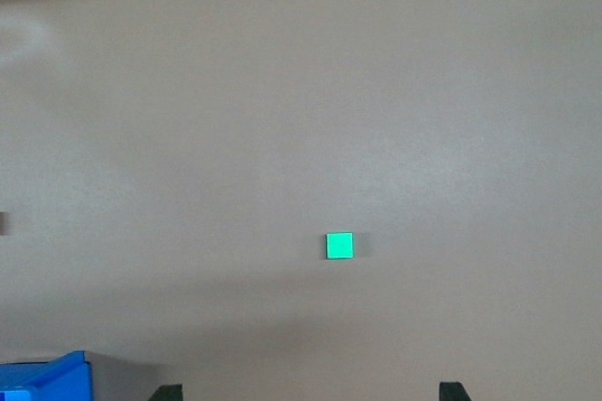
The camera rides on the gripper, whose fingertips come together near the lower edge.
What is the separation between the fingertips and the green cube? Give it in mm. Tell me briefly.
Close to 450 mm.
